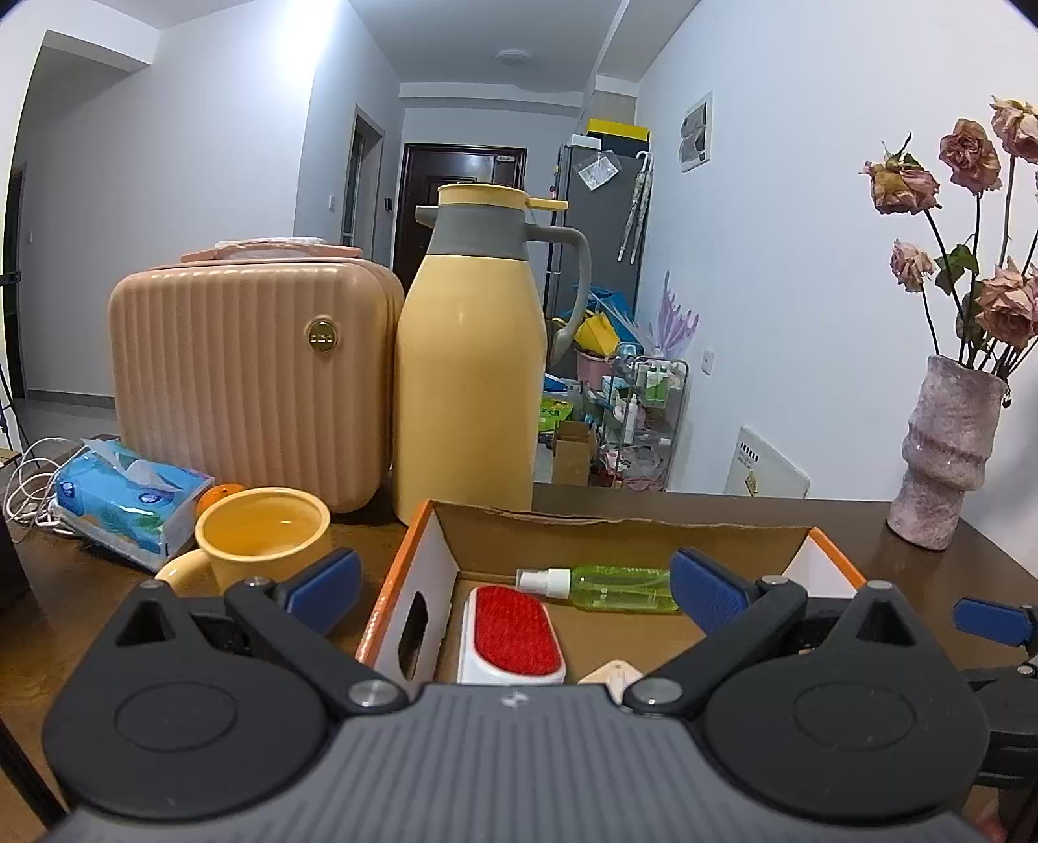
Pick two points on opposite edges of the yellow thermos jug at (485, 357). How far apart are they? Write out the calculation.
Actual span ~ 13.7 cm
Endpoints: (396, 343), (547, 367)
Apparent span = sqrt((547 - 396)**2 + (367 - 343)**2) = 153 px
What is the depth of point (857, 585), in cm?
28.2
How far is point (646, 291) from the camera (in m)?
2.68
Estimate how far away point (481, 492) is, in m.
0.43
